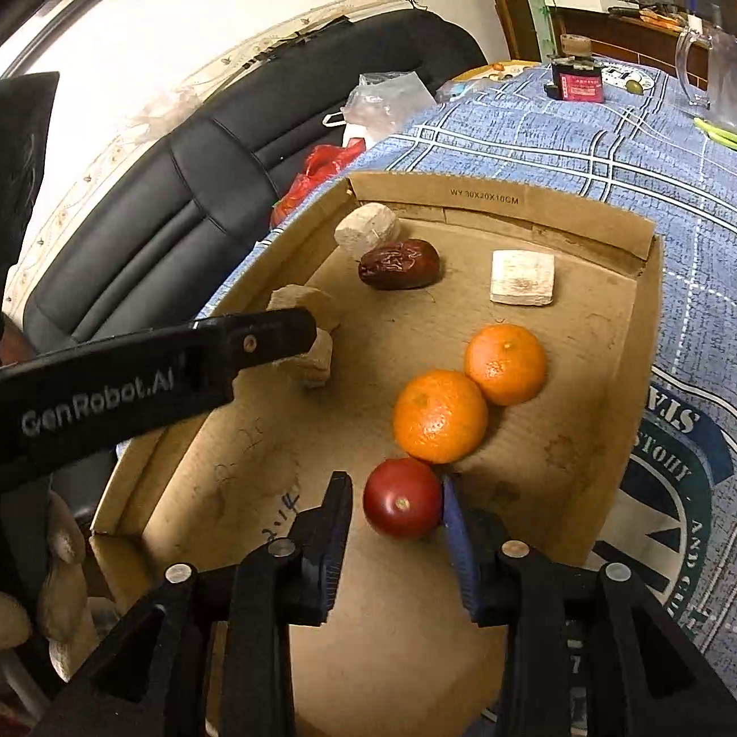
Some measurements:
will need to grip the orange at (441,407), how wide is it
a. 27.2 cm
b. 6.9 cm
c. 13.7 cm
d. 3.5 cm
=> d
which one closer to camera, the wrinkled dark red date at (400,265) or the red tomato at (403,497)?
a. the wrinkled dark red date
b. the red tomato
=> b
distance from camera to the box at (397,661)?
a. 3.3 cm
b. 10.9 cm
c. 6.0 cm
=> b
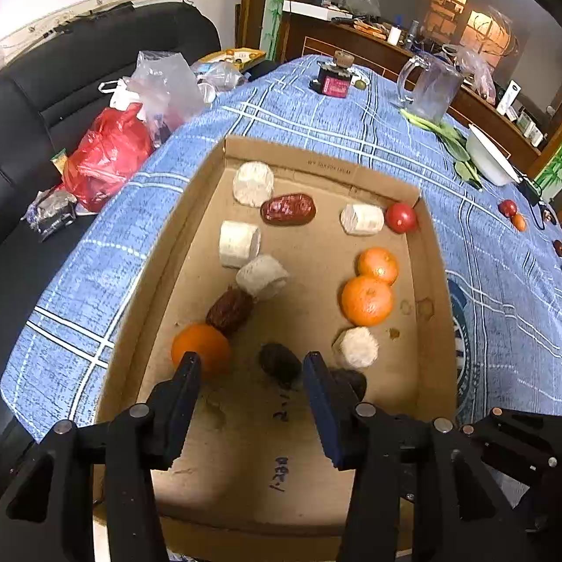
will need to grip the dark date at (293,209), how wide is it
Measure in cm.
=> 2.5 cm
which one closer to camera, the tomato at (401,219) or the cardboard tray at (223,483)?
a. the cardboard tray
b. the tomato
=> a
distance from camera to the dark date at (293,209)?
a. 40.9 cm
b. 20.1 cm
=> b
